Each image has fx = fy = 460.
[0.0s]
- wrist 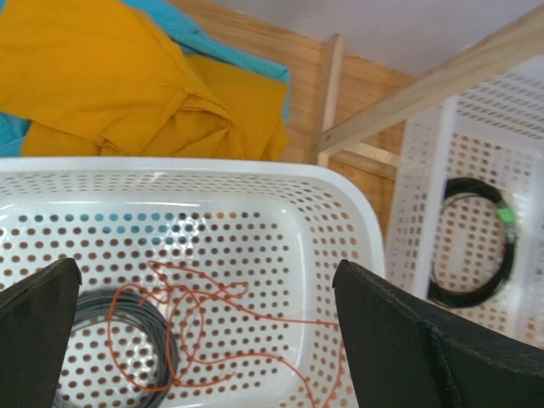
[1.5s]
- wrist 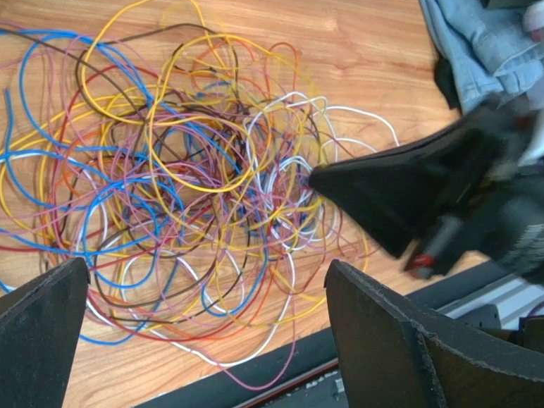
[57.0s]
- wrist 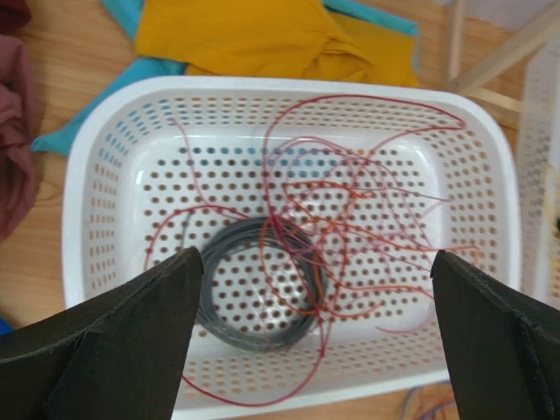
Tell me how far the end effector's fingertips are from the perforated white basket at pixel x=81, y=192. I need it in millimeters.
212 mm

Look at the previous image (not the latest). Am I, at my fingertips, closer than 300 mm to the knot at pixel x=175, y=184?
Yes

